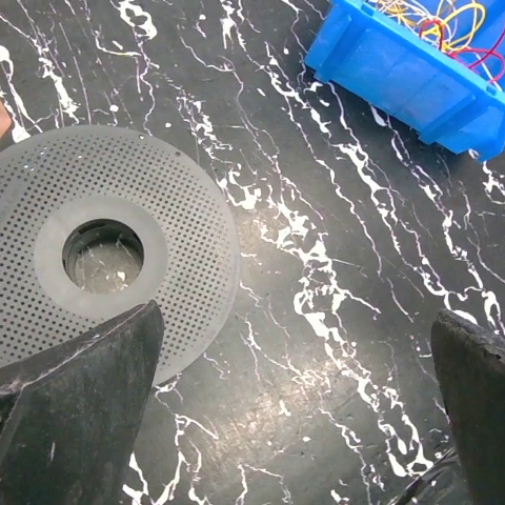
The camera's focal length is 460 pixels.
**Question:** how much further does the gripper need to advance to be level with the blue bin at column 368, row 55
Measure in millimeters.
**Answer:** 341 millimeters.

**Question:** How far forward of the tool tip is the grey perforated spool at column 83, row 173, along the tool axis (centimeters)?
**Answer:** 17.5 centimeters.

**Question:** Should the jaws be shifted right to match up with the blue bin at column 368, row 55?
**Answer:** Yes.

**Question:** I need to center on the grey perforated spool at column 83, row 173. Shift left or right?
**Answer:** Left.

